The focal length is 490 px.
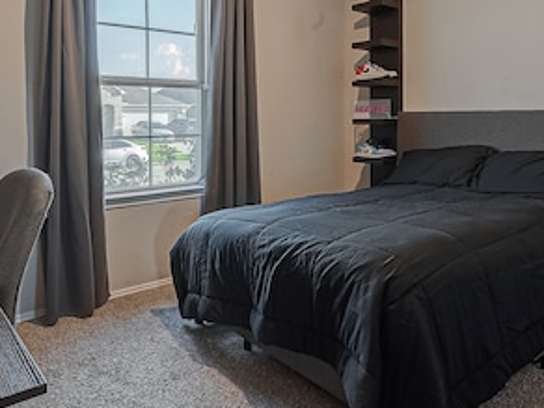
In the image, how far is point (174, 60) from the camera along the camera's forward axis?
329cm

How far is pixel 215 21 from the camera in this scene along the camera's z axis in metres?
3.24

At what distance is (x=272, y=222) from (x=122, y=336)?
1069mm

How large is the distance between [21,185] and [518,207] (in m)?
2.20

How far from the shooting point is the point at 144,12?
309 centimetres

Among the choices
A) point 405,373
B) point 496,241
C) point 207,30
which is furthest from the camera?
point 207,30

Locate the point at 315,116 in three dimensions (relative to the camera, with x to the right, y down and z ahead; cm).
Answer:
(37, -77, 408)

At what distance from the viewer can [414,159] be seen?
11.5 ft

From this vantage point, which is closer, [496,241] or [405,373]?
[405,373]

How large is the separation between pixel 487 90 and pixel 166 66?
2.26 m

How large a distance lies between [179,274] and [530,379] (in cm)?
163

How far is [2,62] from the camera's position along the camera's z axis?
2551 millimetres

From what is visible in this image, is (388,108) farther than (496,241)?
Yes

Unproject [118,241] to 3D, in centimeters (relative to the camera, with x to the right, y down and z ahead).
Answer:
(-99, 21, 319)

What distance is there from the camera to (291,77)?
152 inches

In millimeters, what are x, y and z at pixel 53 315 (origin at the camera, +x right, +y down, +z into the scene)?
(-1197, 582, 2762)

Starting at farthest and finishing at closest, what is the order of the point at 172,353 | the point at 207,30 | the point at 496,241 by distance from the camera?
the point at 207,30, the point at 172,353, the point at 496,241

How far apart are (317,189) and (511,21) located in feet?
6.40

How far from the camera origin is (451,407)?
5.40 feet

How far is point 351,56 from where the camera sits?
4212 mm

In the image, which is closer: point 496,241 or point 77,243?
point 496,241

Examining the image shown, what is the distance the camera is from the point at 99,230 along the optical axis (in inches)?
115

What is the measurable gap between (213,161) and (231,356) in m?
1.40
